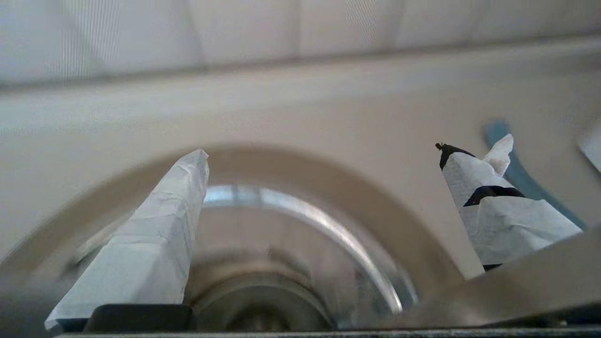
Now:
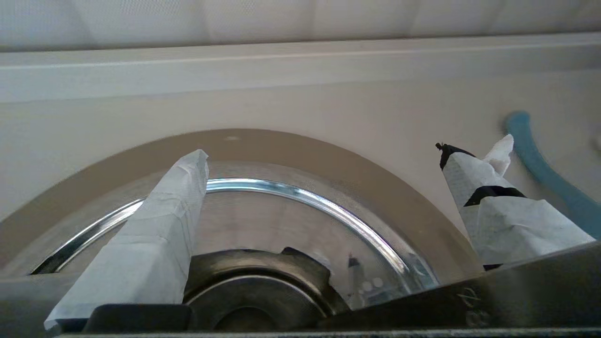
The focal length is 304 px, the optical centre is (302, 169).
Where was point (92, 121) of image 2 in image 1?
[108, 144]
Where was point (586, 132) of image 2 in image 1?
[563, 137]
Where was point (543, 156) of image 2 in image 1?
[518, 161]
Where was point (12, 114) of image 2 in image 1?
[45, 141]
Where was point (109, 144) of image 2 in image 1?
[122, 163]
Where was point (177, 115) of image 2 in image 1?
[179, 136]
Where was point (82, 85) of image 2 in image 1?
[100, 113]
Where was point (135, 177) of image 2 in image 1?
[142, 191]
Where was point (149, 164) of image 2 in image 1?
[154, 180]
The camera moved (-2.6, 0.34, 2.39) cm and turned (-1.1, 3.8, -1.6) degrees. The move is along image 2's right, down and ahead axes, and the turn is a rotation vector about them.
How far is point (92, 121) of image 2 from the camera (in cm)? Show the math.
Same point in image 1: (108, 144)
Lens distortion: small
Without the rotation = (108, 144) rotated by (1.1, -3.8, 1.6) degrees = (79, 131)
Disparity in x = 79 - 92 = -13 px
Pixels from centre = 79 - 302 = -223 px
Depth = (focal length × move right - pixels from centre × move ahead) / disparity = (304 × (-2.6) - (-223) × 2.39) / (-13) = (-790.4 - (-532.97)) / (-13) = -257.43 / (-13) = 19.8 cm
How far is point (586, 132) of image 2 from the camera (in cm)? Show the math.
Same point in image 1: (563, 137)
Lens distortion: small
Without the rotation = (563, 137) rotated by (1.1, -3.8, 1.6) degrees = (531, 140)
Disparity in x = 531 - 586 = -55 px
Pixels from centre = 531 - 302 = 229 px
Depth = (focal length × move right - pixels from centre × move ahead) / disparity = (304 × (-2.6) - 229 × 2.39) / (-55) = (-790.4 - 547.31) / (-55) = -1337.71 / (-55) = 24.3 cm
